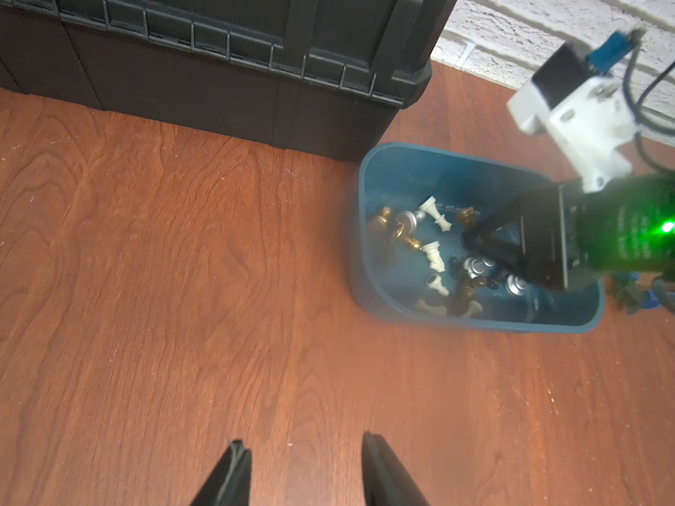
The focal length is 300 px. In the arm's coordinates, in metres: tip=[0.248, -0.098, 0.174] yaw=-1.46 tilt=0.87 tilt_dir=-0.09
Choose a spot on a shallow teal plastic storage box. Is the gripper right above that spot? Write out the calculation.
Shallow teal plastic storage box: at (407, 172)
Where the gripper would land: (264, 415)
Gap right in the image: about 0.136 m
Gap up in the image: about 0.222 m
Image right, in the arm's axes = (cos(yaw), sin(yaw)) = (cos(-1.46), sin(-1.46)) = (0.111, -0.994)
Image up, in the arm's axes = (-sin(yaw), cos(yaw)) = (0.994, 0.111)
Move = gap right * image right + gap up * image up = 0.136 * (0.111, -0.994) + 0.222 * (0.994, 0.111) = (0.236, -0.111) m
New position = tip + move = (0.248, -0.098) + (0.236, -0.111) = (0.484, -0.209) m
Distance to move = sqrt(0.236^2 + (-0.111)^2) = 0.261 m
Lined up (within 0.02 m)? 0.261 >= 0.02, so no
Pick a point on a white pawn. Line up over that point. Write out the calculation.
White pawn: at (428, 206)
Where the gripper would land: (264, 415)
Gap right in the image: about 0.172 m
Gap up in the image: about 0.202 m
Image right, in the arm's axes = (cos(yaw), sin(yaw)) = (cos(-1.46), sin(-1.46)) = (0.111, -0.994)
Image up, in the arm's axes = (-sin(yaw), cos(yaw)) = (0.994, 0.111)
Move = gap right * image right + gap up * image up = 0.172 * (0.111, -0.994) + 0.202 * (0.994, 0.111) = (0.220, -0.149) m
New position = tip + move = (0.248, -0.098) + (0.220, -0.149) = (0.468, -0.247) m
Distance to move = sqrt(0.220^2 + (-0.149)^2) = 0.266 m
Lined up already (within 0.02 m)? 0.266 >= 0.02, so no
